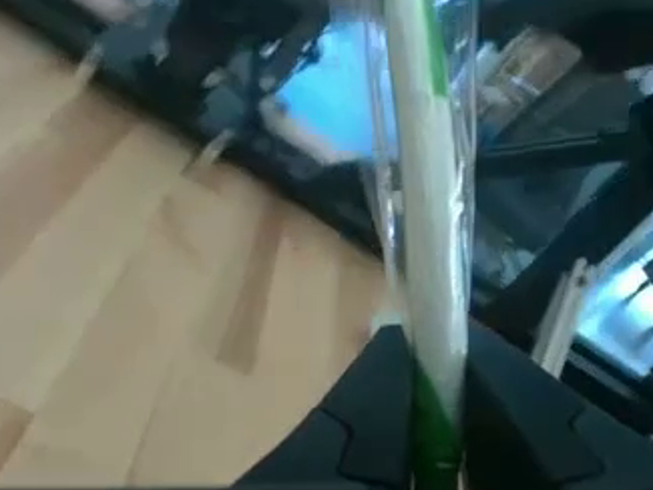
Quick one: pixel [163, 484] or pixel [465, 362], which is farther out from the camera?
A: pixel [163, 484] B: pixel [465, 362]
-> A: pixel [163, 484]
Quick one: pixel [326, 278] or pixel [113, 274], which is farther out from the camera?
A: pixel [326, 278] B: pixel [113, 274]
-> A: pixel [326, 278]
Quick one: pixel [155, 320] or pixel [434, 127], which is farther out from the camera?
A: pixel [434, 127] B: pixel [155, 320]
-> B: pixel [155, 320]
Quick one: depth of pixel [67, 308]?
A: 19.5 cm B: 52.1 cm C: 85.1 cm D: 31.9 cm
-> D: 31.9 cm
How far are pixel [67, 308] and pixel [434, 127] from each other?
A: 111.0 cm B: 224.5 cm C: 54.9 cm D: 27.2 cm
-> D: 27.2 cm
